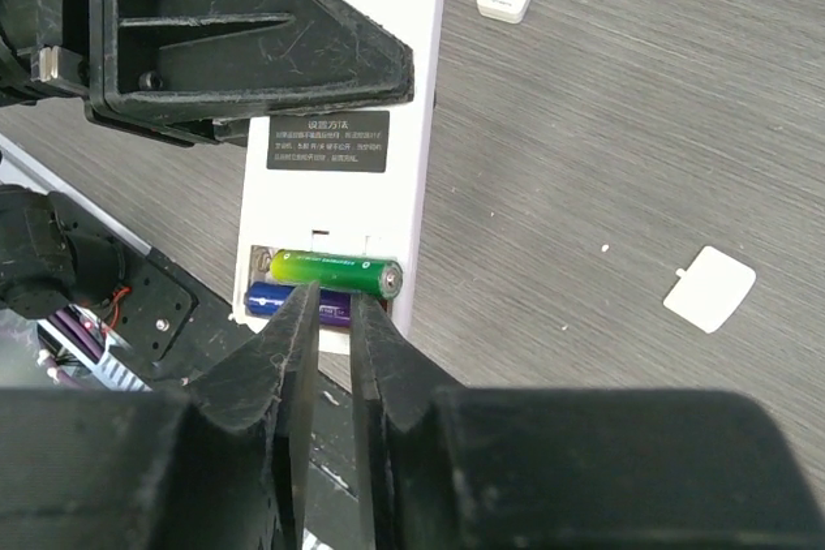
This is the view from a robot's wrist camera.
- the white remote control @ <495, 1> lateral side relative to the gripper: right
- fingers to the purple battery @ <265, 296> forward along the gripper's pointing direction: 1.0 centimeters
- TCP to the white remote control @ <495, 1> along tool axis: 32.0 centimeters
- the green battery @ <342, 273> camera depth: 15.5 centimeters
